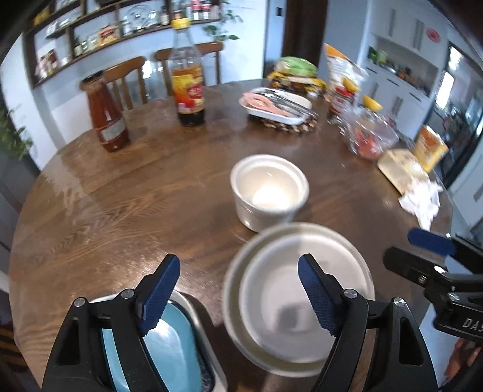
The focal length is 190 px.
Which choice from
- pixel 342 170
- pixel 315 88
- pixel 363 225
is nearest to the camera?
pixel 363 225

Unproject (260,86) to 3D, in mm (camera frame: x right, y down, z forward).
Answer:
(73, -432, 563)

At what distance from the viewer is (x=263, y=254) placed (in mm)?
155

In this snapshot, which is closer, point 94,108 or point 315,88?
point 94,108

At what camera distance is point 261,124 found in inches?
15.17

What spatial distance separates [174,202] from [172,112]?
31.2cm

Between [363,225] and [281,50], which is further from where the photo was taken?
[281,50]

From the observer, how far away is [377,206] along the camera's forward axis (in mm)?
262

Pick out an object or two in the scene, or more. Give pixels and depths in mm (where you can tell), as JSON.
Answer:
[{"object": "wide white bowl", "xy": [302, 298]}, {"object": "small white ramekin", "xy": [268, 193], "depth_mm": 253}, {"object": "round wooden table", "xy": [120, 211], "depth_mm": 244}, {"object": "blue bowl", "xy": [171, 349], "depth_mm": 139}, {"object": "slightly wider pale dish", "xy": [232, 289], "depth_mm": 142}]

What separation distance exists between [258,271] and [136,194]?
0.737 feet

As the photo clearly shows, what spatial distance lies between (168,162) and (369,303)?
0.33 meters

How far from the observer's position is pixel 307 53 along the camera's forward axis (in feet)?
7.17

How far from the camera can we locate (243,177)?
21.7cm

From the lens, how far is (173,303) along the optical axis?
157 mm

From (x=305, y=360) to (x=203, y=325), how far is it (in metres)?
0.11

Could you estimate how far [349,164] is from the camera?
1.055 ft

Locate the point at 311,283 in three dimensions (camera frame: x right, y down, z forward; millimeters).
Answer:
(40, 43, 93)

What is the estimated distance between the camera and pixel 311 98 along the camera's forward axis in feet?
1.71
